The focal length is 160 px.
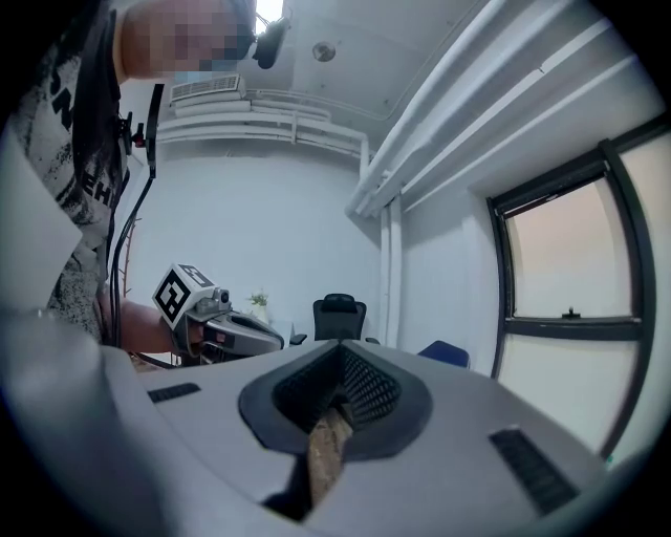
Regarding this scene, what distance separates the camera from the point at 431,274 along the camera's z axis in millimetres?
1149

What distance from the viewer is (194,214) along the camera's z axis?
56.99 inches

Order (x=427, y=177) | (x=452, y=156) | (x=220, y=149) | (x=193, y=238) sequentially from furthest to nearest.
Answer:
(x=220, y=149), (x=193, y=238), (x=427, y=177), (x=452, y=156)

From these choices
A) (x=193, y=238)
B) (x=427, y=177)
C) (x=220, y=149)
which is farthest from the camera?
(x=220, y=149)

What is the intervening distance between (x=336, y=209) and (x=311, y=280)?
2.934 feet

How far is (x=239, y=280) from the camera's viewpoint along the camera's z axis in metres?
1.486

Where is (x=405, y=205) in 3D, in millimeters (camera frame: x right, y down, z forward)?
(714, -629, 1547)

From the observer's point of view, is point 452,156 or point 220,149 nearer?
point 452,156

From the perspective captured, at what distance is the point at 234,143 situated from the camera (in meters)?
1.664

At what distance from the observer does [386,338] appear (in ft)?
4.206

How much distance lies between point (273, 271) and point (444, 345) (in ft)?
5.194

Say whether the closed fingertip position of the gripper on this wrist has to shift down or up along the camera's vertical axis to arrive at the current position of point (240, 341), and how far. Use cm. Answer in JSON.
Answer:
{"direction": "down", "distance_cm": 4.7}

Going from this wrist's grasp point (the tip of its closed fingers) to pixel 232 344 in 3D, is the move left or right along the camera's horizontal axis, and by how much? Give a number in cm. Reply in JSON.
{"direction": "left", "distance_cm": 13.2}

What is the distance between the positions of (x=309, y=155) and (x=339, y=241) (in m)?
1.277

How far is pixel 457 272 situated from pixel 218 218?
7.574 ft

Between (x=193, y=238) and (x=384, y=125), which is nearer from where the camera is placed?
(x=193, y=238)

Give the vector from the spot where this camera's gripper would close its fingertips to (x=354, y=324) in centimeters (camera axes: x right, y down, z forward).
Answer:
(17.1, 53.0, 135.8)

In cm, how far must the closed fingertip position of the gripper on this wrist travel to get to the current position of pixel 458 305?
111.4

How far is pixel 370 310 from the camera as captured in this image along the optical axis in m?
1.762

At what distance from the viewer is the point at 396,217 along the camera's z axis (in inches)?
53.76

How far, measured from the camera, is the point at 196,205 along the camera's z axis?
4.801ft

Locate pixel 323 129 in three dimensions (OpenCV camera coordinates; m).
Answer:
(-0.158, -1.475, 1.419)

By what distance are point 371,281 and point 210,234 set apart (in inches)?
75.99

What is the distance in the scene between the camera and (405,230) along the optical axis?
1.553 meters

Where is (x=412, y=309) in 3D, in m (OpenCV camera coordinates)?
(0.674, 0.412, 1.320)

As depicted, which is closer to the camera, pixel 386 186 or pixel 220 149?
pixel 386 186

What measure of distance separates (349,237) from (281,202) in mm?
892
